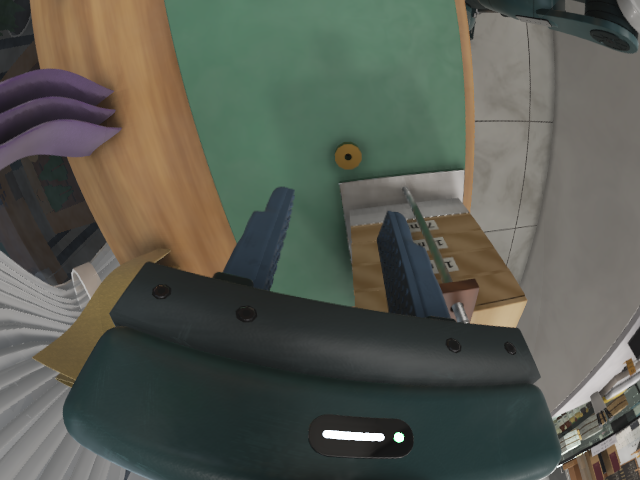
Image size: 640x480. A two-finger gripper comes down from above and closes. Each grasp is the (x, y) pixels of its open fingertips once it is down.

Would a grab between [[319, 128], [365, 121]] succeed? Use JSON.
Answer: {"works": false, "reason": "misses"}

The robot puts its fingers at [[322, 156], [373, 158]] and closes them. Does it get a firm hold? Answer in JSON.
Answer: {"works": true}

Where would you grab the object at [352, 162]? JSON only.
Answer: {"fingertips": [[326, 155], [369, 150]]}

